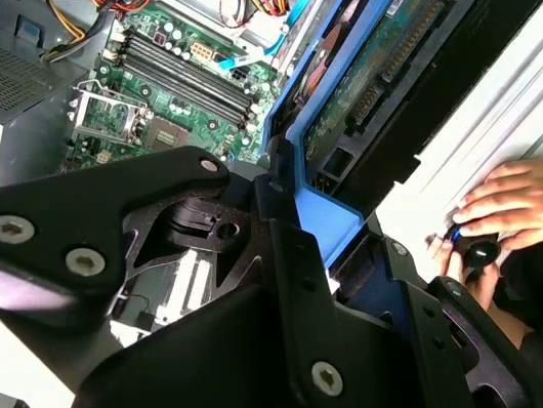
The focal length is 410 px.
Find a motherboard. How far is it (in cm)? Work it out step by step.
Pixel: (158, 92)
Edge pixels: (76, 87), (275, 79)
Size in the image = √((275 - 76)² + (87 - 79)²) = 199 px
Real size ≈ 19.3 cm
Depth = focal length × real size / size in the image = 410 × 19.3 / 199 = 39.8 cm
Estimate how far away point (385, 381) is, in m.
0.078
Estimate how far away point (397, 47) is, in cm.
11.9
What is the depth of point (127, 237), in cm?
8.9
